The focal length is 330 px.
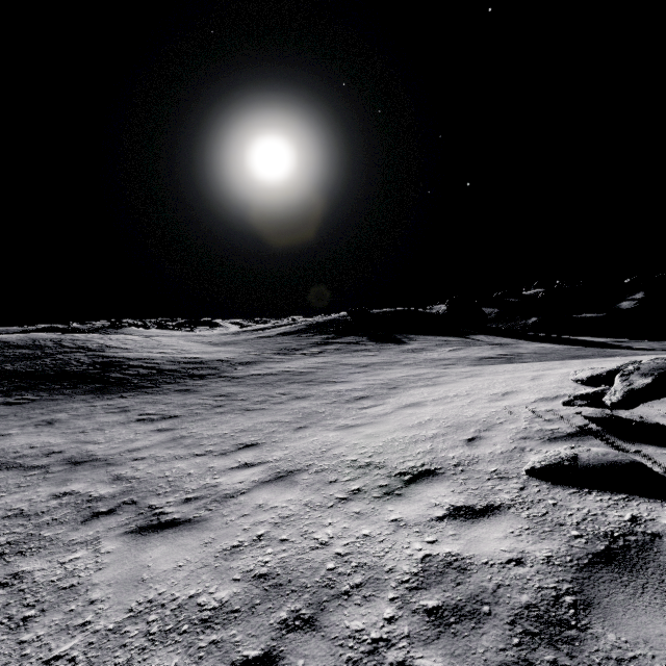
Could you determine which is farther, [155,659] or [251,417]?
[251,417]

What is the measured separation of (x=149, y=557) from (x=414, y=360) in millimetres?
14659

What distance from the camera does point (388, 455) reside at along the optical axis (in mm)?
5375

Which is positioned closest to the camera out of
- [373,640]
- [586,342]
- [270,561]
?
[373,640]

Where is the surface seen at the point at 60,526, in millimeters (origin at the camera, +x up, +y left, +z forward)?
(-2819, 3974, 4863)

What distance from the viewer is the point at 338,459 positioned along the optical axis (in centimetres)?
565

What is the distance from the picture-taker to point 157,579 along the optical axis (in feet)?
11.0

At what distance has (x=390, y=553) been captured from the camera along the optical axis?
304cm

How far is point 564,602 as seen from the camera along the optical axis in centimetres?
228

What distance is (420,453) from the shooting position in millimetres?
5188

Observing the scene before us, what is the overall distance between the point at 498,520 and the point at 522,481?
2.79 ft

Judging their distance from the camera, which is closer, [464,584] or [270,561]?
[464,584]

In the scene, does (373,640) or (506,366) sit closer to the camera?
(373,640)

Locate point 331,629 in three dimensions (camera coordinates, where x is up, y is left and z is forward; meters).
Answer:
(-2.17, 0.01, 2.44)

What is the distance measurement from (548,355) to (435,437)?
41.5 feet

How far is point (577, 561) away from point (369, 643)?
1.69m

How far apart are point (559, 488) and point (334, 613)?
2.63 metres

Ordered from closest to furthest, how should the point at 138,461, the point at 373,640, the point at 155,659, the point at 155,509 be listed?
the point at 373,640 < the point at 155,659 < the point at 155,509 < the point at 138,461

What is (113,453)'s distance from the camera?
7.63 metres

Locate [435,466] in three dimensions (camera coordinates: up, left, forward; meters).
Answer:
(-1.86, -1.43, 4.63)

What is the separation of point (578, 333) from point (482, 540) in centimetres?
7017

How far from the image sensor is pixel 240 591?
9.72 feet

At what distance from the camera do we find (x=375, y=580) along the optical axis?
9.12ft
